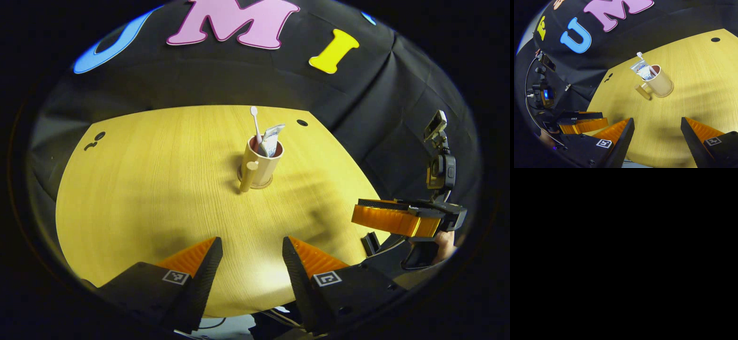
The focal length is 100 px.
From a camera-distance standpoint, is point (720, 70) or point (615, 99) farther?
point (615, 99)

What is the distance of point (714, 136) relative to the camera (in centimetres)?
5.4

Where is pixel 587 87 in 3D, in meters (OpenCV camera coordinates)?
(-0.477, 0.046, 1.121)

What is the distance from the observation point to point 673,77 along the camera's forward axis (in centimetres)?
34.2

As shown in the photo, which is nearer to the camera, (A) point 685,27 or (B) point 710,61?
(B) point 710,61

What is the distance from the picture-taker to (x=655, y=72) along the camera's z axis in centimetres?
29.4

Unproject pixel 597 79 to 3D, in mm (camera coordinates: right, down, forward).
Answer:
(-318, -50, 1023)

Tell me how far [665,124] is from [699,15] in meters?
0.644

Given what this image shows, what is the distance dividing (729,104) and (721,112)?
0.034 m

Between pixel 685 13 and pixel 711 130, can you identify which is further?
pixel 685 13

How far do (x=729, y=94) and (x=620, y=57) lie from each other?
2.422 ft

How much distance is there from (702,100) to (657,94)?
0.535 feet

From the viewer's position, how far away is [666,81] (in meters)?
0.295

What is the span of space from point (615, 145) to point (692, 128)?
0.316ft

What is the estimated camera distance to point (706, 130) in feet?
0.234

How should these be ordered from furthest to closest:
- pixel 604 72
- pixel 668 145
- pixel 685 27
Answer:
pixel 604 72, pixel 685 27, pixel 668 145

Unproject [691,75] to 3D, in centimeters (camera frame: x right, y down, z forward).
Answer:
(23.5, -3.5, 28.4)

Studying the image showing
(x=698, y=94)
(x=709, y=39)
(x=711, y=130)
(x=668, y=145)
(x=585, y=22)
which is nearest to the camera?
(x=711, y=130)

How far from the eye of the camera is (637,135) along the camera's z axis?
286mm

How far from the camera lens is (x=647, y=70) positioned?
0.939 feet

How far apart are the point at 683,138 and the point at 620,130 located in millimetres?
187

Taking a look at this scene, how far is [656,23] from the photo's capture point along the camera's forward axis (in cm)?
42.2

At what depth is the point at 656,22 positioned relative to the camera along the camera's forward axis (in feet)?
1.364
